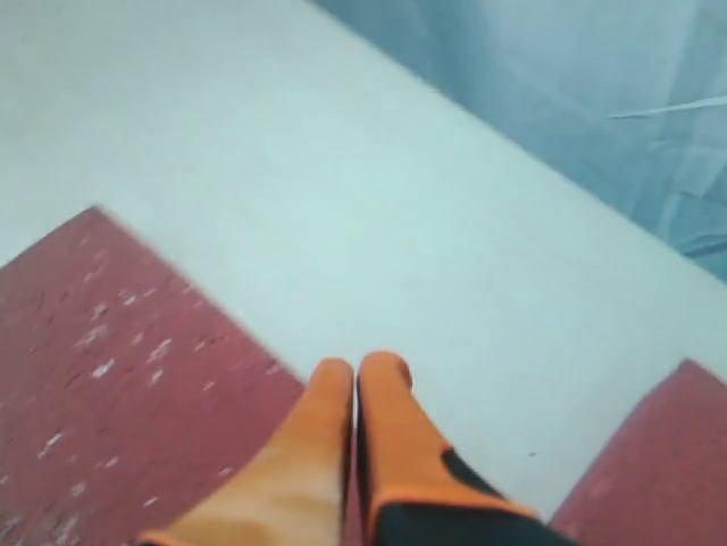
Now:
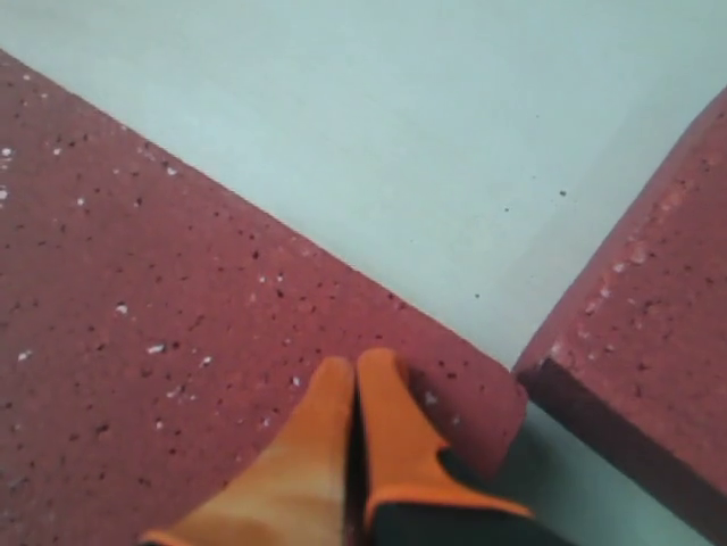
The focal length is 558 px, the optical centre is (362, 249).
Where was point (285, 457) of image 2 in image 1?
on the gripper
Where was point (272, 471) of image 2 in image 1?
on the gripper
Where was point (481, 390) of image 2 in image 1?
out of view
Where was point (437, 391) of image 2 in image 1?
out of view
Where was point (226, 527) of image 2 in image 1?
on the gripper
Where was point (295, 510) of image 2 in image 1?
on the gripper
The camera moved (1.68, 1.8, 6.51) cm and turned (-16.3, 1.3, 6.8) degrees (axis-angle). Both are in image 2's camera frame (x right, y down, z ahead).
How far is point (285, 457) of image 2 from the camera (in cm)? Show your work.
In image 1: it moves with the camera, so can't triangulate
Estimated depth ≈ 7.8 cm
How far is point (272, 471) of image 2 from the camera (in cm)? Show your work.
In image 1: it moves with the camera, so can't triangulate
Estimated depth ≈ 7.4 cm
